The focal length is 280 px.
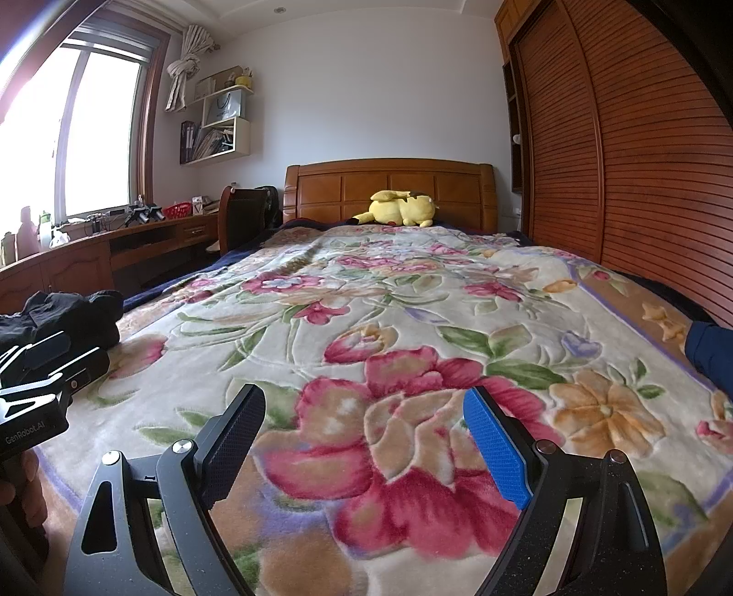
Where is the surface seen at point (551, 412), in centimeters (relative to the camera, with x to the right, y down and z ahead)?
(15.3, 8.2, 19.8)

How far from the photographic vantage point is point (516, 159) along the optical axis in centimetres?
155.9

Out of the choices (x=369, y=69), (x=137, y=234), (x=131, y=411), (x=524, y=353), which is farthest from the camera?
(x=369, y=69)

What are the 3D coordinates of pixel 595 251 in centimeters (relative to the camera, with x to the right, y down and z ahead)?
(84.0, -22.7, 81.5)

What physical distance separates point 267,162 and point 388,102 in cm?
97.1

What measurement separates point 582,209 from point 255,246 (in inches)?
59.99

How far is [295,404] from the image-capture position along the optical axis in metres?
0.23

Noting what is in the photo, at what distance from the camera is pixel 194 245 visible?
160.3cm

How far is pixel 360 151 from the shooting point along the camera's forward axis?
1782mm

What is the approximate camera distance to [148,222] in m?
1.23

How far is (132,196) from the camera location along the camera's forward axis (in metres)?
1.30

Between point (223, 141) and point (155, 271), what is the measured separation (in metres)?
1.07

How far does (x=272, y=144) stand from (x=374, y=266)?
1687mm

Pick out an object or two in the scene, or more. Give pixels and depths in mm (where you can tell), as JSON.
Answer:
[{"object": "bed", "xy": [390, 183], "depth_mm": 1763}, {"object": "blue garment", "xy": [712, 353]}]

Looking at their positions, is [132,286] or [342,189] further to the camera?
[342,189]

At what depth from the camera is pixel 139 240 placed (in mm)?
1139

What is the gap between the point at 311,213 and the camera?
1.86 meters

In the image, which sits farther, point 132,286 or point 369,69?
point 369,69
